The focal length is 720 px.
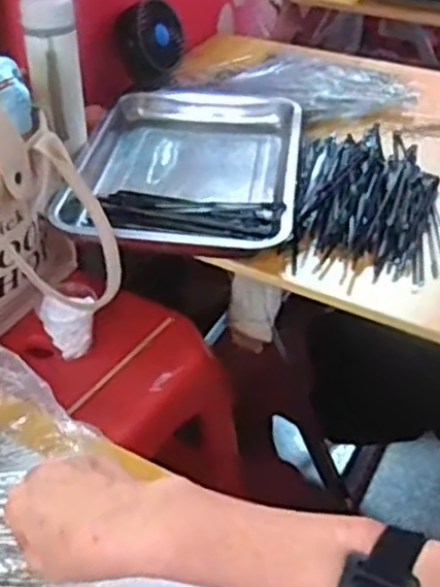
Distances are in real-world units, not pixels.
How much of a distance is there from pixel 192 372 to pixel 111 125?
40.6cm

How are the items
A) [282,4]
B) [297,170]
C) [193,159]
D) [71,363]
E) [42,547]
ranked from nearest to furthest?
[42,547] < [71,363] < [297,170] < [193,159] < [282,4]

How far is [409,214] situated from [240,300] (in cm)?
26.4

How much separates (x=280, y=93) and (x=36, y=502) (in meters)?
0.75

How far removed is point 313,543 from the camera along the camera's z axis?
0.39 m

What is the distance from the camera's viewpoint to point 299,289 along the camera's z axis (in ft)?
2.53

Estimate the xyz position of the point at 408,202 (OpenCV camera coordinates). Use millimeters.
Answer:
(218, -107, 854)

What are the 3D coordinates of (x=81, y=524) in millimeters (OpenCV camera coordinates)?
(-80, 132, 418)

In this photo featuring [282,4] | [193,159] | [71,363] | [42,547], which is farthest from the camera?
[282,4]

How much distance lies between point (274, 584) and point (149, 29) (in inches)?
32.98

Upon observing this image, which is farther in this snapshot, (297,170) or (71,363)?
(297,170)

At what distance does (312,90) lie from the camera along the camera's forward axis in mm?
1039

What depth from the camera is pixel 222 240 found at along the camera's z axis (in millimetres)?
784

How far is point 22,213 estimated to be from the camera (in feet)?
2.39

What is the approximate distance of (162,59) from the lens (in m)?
1.05

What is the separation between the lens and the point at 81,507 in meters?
0.43

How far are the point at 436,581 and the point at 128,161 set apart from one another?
2.356ft

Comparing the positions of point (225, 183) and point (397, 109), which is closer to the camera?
point (225, 183)

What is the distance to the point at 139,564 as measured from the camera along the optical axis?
0.40 meters

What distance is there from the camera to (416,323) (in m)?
0.72

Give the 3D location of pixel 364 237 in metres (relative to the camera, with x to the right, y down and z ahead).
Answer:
(0.159, -0.063, 0.810)

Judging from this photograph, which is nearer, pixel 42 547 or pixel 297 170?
pixel 42 547

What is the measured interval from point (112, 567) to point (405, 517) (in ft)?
2.94
